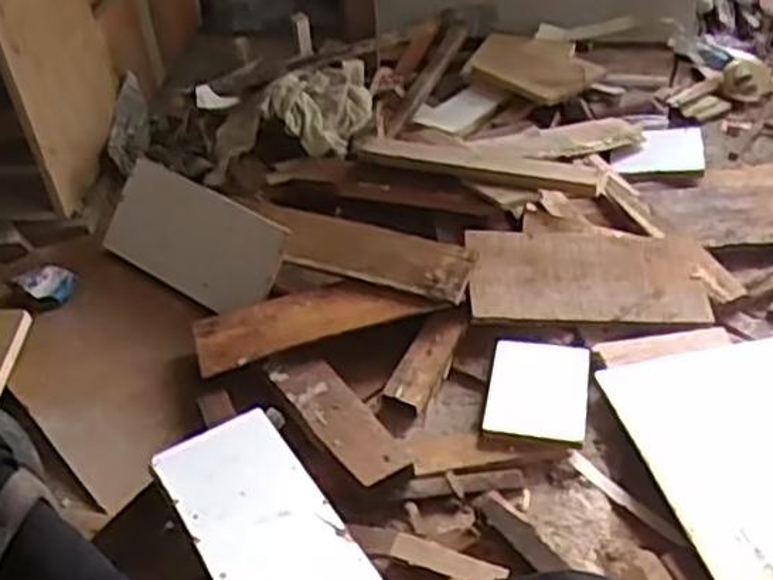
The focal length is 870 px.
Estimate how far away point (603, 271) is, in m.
1.036
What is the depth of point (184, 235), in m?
1.110
